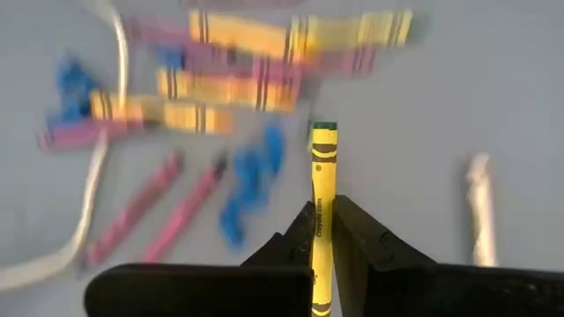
How far from the camera would you say the spot at pixel (414, 120) is? In cm, please. A rough figure will do. Digits only.
=> 18
I'd like the distance from the camera to the spot at pixel (139, 108). In cm, please. A rough figure will do. Digits only.
=> 18
Looking at this photo, what's the depth of the spot at pixel (353, 194)? In cm, please. A rough figure will do. Digits only.
=> 17
What's the distance from my viewpoint to the spot at pixel (515, 141)? In cm, please. A rough figure will do. Digits only.
=> 17
In the actual world, the spot at pixel (139, 108) is how far from the spot at pixel (515, 141)? In cm, please. A rough figure will do. Digits only.
=> 23
